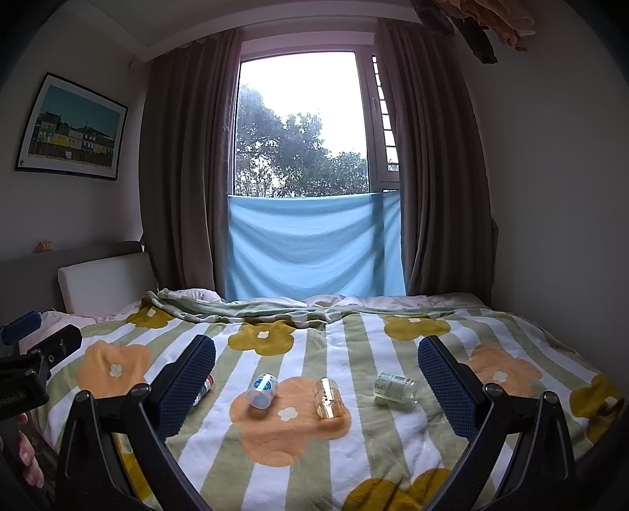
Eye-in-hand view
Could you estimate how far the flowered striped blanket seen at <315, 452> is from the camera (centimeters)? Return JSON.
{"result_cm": 35.8}
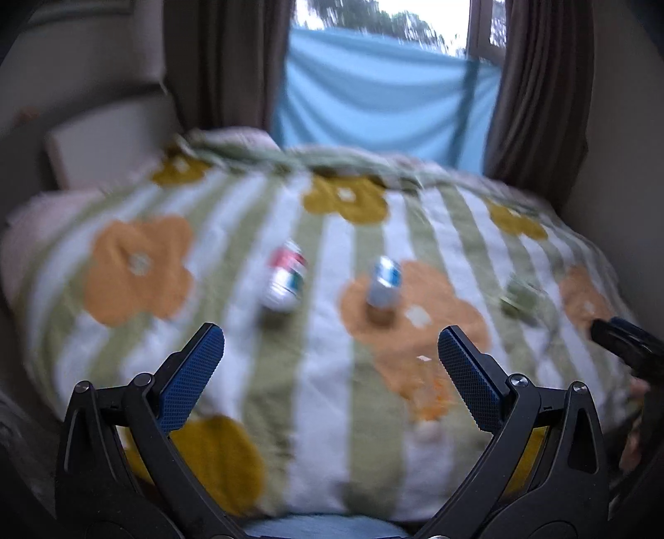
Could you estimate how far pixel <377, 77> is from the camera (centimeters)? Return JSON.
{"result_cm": 93.6}
